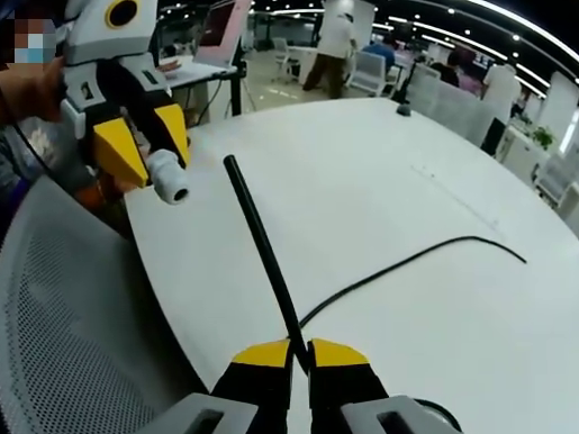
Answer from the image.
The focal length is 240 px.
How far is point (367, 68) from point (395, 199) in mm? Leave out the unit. 2666
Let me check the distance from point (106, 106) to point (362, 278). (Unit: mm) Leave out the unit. 320
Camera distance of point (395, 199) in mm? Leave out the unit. 421
